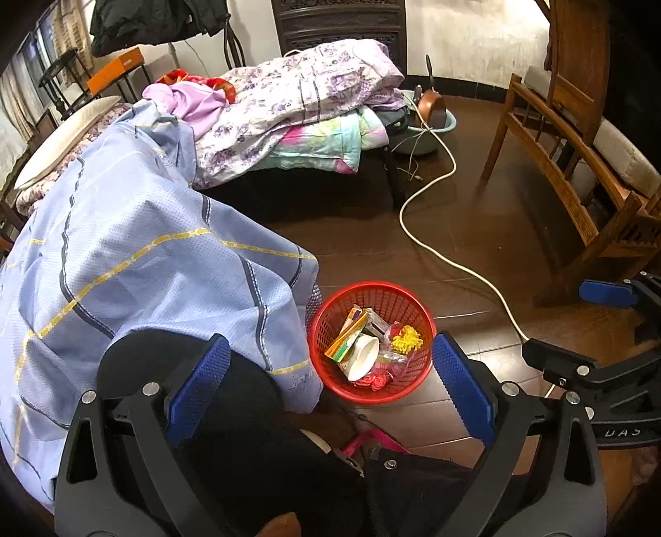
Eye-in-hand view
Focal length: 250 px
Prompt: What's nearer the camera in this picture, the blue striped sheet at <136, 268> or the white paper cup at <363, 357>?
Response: the blue striped sheet

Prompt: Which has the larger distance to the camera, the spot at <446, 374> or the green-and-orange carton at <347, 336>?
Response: the green-and-orange carton at <347, 336>

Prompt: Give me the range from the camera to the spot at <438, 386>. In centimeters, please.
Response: about 49.4 centimeters

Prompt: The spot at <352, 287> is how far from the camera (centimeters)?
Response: about 43.9 centimeters

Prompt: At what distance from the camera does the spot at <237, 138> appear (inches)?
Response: about 19.3 inches

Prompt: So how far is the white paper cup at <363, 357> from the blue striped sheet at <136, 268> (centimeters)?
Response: about 37.8 centimeters

